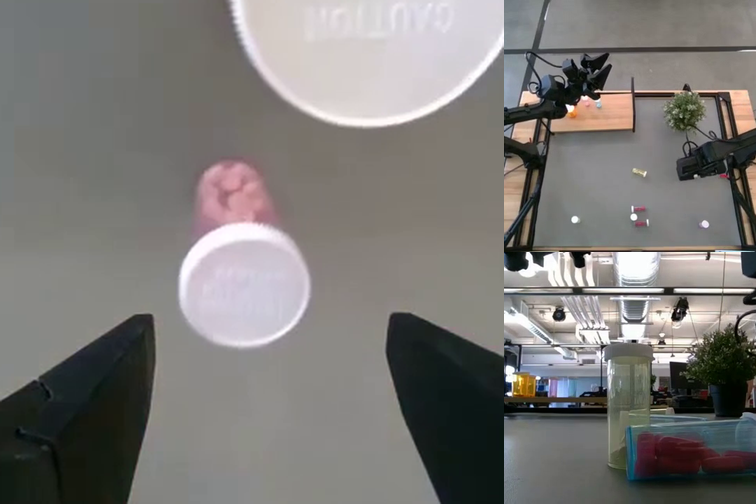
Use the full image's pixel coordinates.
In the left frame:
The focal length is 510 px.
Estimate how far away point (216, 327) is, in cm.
10.6
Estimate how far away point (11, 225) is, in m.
0.156
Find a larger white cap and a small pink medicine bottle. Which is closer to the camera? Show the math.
Larger white cap: pixel (378, 33), depth ≈ 7.8 cm
Small pink medicine bottle: pixel (242, 278), depth ≈ 10.3 cm
Depths: 7.8 < 10.3
Closer: larger white cap
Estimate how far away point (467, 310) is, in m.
0.179
